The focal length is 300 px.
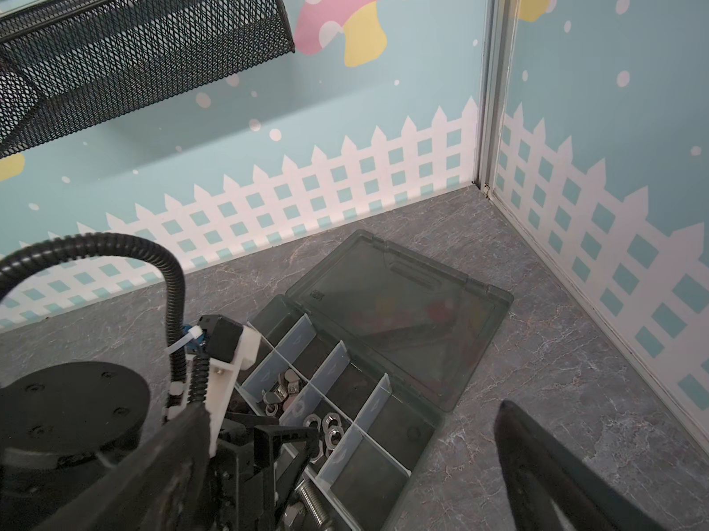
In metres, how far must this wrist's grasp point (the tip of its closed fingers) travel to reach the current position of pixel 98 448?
0.127

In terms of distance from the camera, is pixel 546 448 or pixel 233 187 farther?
pixel 233 187

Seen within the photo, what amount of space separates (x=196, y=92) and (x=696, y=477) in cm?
75.2

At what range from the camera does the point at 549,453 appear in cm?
7.3

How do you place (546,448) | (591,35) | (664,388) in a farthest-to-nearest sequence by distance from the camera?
(664,388) > (591,35) > (546,448)

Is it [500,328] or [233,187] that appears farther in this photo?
[233,187]

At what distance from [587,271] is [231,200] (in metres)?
0.631

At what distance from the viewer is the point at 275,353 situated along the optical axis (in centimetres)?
41.6

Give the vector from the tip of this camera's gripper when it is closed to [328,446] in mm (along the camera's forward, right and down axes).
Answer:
(260, -29, 151)

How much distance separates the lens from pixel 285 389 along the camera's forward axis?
41.8 centimetres

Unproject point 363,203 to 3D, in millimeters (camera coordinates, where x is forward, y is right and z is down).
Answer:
(656, 18, -130)

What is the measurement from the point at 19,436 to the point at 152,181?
52.1 centimetres

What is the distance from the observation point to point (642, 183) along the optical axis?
327 millimetres

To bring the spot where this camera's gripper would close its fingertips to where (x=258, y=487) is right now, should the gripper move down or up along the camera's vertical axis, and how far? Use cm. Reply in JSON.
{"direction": "down", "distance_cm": 9.9}

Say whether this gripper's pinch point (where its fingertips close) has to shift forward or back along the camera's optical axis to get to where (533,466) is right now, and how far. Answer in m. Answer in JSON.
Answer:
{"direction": "back", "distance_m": 0.018}

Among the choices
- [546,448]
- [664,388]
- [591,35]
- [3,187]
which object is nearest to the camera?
[546,448]

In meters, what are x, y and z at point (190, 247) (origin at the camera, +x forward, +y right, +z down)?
(0.653, -0.362, -0.038)

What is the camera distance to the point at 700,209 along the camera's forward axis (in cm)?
28.0

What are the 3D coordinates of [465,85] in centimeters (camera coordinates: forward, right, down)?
(52.6, 19.9, -30.5)

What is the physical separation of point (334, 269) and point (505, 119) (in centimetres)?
40.7

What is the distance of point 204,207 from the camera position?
1.959ft

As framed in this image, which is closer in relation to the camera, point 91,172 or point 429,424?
point 429,424

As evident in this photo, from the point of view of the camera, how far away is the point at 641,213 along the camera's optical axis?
33.7cm

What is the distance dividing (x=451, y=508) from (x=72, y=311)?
31.84 inches

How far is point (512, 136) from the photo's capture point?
1.755ft

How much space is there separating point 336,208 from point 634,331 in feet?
1.715

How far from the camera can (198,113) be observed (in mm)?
486
